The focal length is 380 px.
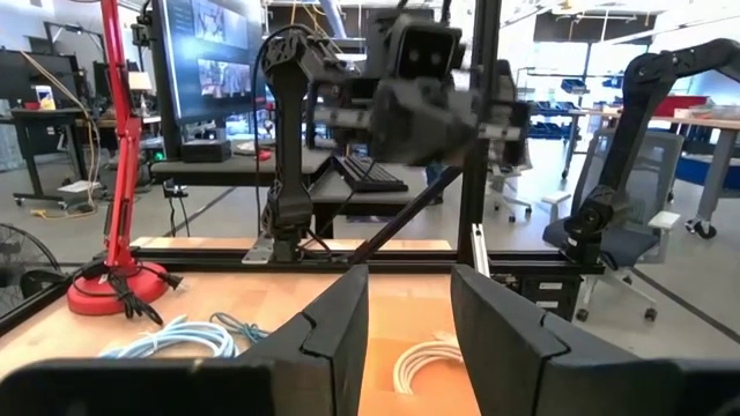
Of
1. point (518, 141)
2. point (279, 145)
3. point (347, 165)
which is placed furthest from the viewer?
point (347, 165)

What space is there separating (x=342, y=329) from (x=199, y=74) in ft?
3.964

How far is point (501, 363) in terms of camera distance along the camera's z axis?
0.242 feet

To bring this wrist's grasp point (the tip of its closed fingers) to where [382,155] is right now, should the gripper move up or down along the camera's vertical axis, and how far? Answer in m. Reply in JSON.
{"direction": "up", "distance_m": 0.062}

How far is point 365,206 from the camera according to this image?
1116mm

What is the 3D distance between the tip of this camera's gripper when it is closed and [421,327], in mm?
499

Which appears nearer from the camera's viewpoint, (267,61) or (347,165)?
(267,61)

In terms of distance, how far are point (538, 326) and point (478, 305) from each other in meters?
0.017

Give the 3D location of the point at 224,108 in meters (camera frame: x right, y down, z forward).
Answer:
(-0.498, -0.350, 1.253)

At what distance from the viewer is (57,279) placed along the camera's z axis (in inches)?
26.42

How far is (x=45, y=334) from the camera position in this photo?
55.6 cm

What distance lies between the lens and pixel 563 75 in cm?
529.4

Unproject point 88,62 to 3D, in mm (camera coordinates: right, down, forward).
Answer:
(-3687, -1931, 4795)

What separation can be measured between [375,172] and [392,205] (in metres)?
0.203

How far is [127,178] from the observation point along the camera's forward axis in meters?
0.665

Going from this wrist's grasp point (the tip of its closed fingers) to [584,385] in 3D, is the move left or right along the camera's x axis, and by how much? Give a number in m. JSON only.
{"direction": "right", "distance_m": 0.018}

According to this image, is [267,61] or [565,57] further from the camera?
[565,57]

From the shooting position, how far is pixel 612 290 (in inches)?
103.97

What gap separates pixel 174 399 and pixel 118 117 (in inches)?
30.09

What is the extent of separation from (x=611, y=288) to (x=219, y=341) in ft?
9.553

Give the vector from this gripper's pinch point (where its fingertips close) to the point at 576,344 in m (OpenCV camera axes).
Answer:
(0.024, 0.003, -0.048)

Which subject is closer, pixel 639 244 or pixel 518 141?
pixel 518 141

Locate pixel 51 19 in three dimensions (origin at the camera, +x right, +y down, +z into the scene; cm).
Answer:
(-388.6, -233.2, 448.4)

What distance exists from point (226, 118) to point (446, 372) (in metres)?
1.115

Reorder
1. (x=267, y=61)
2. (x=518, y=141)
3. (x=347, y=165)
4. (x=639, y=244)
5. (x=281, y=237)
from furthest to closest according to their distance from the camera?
(x=639, y=244)
(x=347, y=165)
(x=281, y=237)
(x=267, y=61)
(x=518, y=141)

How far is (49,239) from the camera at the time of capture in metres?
3.222

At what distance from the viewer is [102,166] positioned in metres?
4.537
